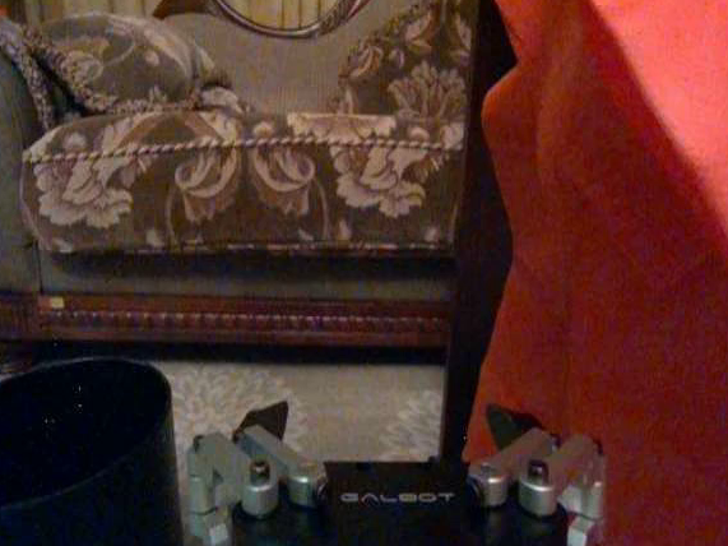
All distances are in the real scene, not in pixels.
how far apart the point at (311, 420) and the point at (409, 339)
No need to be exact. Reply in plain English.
The point at (311, 420) and the point at (409, 339) are 28 centimeters apart.
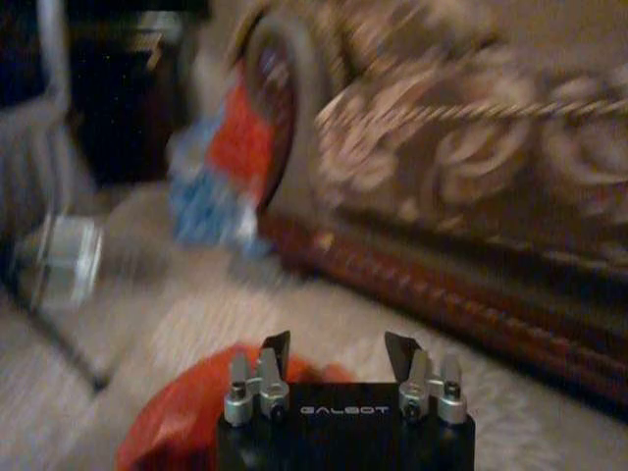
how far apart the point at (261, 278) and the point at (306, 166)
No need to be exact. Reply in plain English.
The point at (261, 278) and the point at (306, 166) are 30 centimeters apart.
